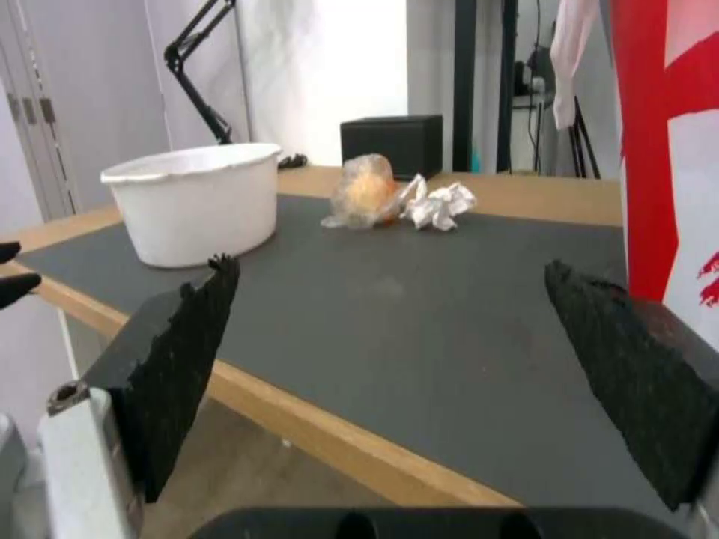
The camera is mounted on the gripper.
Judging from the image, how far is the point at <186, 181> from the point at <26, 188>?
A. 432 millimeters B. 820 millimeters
B
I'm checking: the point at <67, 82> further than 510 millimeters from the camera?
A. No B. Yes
B
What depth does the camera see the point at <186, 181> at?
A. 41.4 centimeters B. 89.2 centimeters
A
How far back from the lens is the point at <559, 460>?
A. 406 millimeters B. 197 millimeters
B
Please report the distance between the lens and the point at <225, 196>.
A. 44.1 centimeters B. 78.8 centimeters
A
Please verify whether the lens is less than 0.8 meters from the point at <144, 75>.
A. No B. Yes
A
